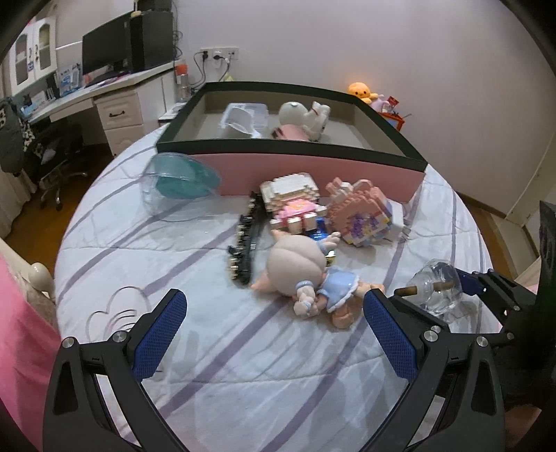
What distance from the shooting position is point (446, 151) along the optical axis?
1251mm

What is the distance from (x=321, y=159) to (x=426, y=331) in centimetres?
15.6

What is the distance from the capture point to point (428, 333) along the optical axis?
2.38 inches

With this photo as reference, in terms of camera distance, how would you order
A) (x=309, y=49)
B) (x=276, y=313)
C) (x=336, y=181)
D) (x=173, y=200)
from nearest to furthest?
(x=276, y=313) → (x=336, y=181) → (x=173, y=200) → (x=309, y=49)

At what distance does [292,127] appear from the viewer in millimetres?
210

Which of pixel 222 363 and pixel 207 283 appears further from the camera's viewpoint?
pixel 207 283

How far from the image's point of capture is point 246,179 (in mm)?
189

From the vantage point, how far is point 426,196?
9.38 inches

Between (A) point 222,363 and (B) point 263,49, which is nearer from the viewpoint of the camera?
(A) point 222,363

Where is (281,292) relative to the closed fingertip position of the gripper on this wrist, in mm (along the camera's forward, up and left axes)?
(0, -5, -6)

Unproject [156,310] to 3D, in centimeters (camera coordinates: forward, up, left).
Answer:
(8.0, -3.6, 5.2)

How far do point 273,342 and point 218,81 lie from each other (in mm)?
1450

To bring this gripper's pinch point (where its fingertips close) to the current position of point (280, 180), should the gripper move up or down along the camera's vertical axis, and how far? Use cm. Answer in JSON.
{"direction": "up", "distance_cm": 7.3}

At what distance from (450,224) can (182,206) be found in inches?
12.42

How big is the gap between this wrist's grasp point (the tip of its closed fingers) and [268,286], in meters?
0.005

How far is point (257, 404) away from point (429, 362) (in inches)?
3.73

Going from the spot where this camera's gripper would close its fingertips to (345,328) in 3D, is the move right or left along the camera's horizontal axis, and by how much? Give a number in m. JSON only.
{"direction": "right", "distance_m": 0.049}

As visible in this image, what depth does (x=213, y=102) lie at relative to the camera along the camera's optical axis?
1.046ft

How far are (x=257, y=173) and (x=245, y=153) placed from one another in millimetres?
23

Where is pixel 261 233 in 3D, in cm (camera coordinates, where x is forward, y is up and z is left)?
(17.3, -0.4, 0.9)

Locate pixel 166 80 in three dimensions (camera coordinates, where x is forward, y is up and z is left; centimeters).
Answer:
(89.7, 85.0, 60.8)

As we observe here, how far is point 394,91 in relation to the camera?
3.362 ft

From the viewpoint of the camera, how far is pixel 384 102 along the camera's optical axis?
3.230 feet

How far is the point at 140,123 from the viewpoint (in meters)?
0.827

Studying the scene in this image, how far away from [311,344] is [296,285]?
4.1cm

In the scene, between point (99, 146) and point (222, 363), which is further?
point (99, 146)

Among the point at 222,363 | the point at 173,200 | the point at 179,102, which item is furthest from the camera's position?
the point at 179,102
